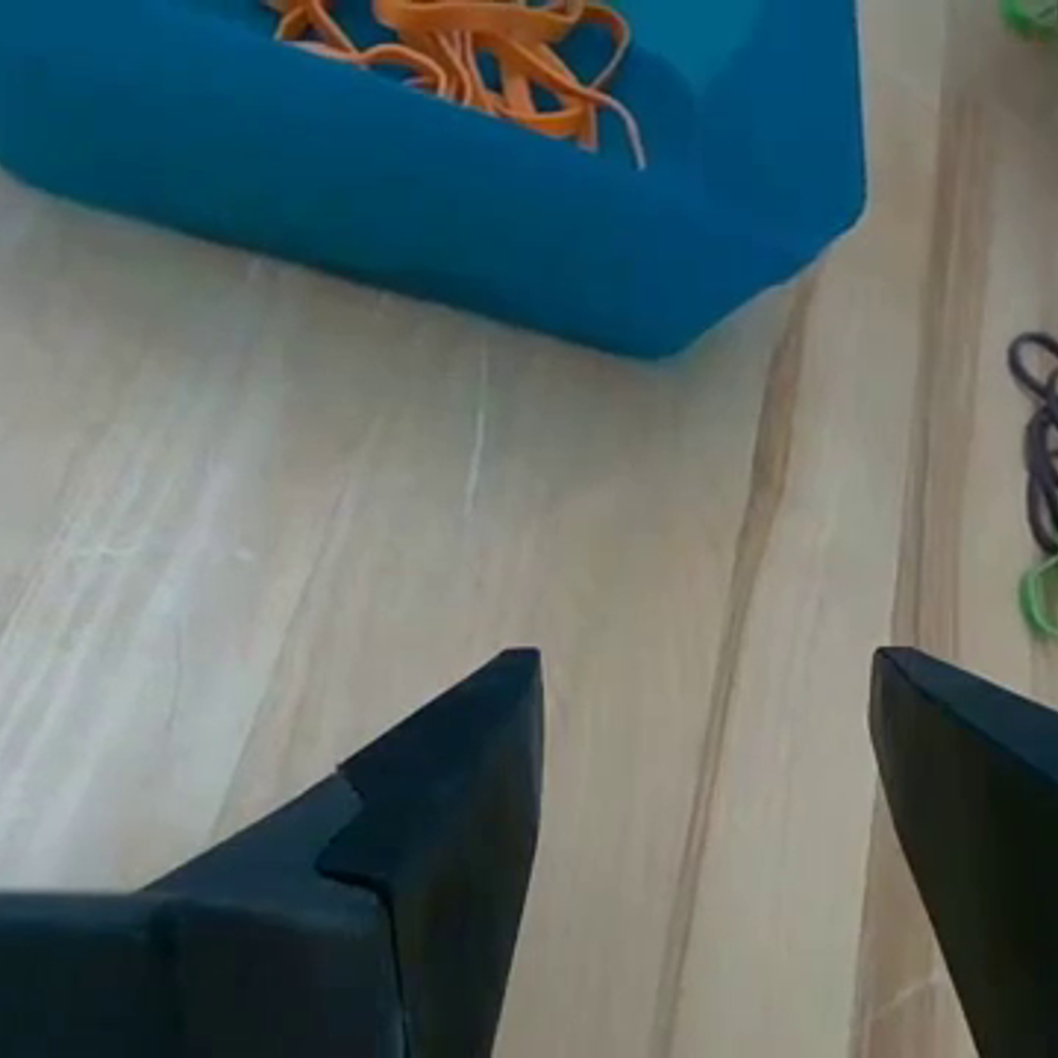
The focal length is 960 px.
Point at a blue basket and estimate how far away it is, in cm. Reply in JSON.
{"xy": [407, 148], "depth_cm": 17.3}
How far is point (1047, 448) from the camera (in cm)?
29.3
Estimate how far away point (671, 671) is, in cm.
22.0
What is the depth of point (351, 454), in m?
0.207
